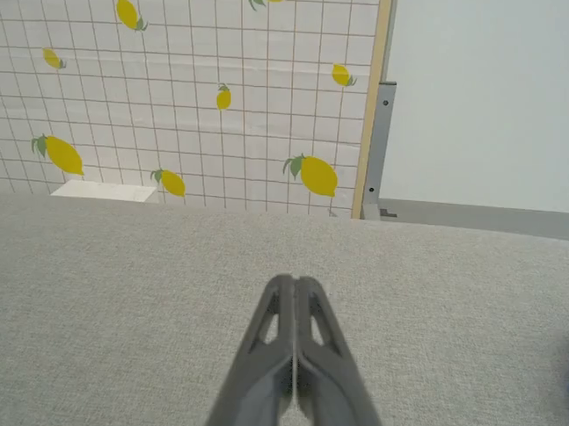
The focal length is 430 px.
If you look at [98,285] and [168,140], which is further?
[168,140]

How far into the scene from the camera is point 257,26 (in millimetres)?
830

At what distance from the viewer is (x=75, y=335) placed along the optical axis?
27.5 cm

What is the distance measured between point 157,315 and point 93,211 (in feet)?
0.625

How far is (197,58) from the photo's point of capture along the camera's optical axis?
0.870 meters

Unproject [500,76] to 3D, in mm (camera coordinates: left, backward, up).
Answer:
(-472, -970, 296)

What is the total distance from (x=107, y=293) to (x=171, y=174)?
2.325 feet

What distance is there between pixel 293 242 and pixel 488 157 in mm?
832

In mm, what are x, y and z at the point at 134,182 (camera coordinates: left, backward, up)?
(354, -1019, 71)

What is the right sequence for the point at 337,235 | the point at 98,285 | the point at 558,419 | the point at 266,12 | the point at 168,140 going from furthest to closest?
1. the point at 168,140
2. the point at 266,12
3. the point at 337,235
4. the point at 98,285
5. the point at 558,419

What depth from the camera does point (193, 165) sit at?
98.0 centimetres

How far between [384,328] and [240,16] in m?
0.706

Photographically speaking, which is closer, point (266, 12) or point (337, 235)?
point (337, 235)

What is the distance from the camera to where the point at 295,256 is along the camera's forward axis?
1.225ft

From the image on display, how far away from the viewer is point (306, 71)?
0.855 metres

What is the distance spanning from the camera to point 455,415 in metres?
0.236

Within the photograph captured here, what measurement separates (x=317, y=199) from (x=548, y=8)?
0.605m

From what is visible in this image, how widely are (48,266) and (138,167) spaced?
68.9 centimetres

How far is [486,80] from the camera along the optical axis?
0.977 m

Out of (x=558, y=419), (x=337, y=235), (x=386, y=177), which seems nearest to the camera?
(x=558, y=419)

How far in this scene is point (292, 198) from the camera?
983 mm

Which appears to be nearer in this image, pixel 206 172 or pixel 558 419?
pixel 558 419

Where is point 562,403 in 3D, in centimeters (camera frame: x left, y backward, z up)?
(-16.7, -25.0, -11.5)
